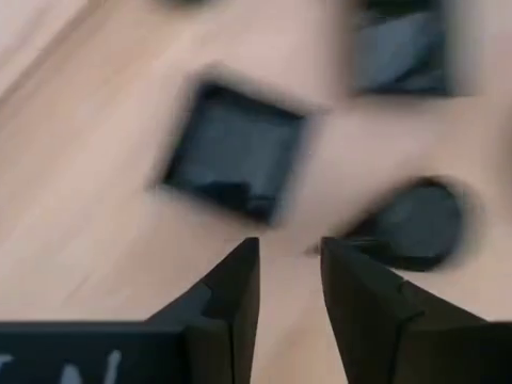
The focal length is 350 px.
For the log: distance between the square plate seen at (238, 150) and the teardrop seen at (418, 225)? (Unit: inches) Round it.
~4 in.
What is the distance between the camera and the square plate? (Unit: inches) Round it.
~7 in.
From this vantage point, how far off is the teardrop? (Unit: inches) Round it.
~7 in.
